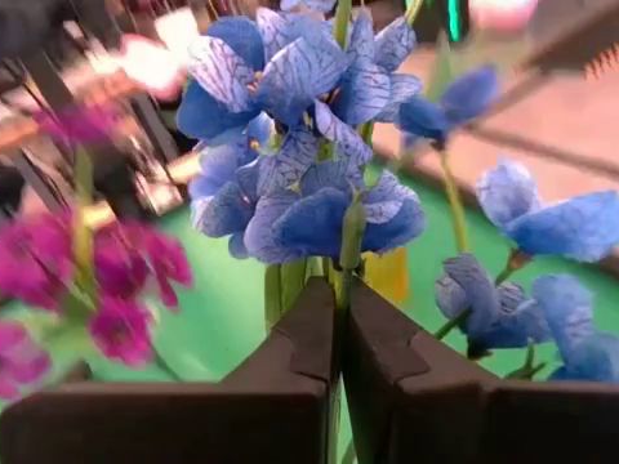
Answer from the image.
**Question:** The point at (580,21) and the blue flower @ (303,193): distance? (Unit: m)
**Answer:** ~3.44 meters

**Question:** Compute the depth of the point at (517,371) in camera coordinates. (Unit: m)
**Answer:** I'd estimate 0.34 meters.

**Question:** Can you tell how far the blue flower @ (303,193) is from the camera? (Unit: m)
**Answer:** The camera is 0.11 meters from the blue flower @ (303,193).

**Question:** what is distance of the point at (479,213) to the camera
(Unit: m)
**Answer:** I'd say 0.49 meters.

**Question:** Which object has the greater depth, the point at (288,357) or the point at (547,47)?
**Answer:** The point at (547,47) is the more distant one.

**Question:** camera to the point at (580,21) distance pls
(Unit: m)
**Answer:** Its depth is about 2.74 meters.

